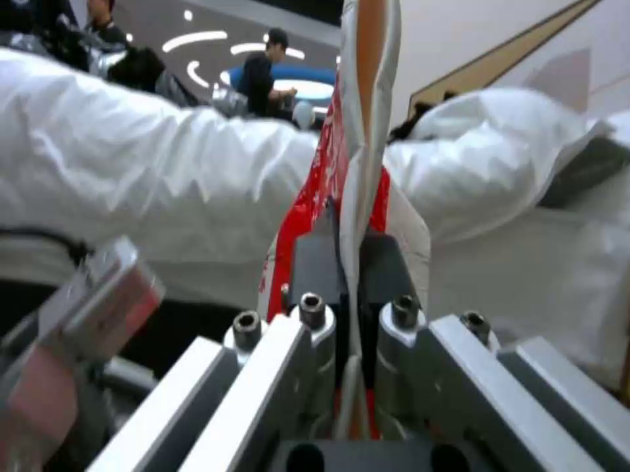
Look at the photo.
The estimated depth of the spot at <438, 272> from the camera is 52 cm.
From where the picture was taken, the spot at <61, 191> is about 39 cm away.
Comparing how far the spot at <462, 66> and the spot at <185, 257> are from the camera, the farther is the spot at <462, 66>.
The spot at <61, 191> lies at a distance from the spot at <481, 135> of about 65 cm.
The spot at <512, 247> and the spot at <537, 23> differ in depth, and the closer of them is the spot at <512, 247>.
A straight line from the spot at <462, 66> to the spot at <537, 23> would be 47 cm long.
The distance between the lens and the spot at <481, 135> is 58 cm.
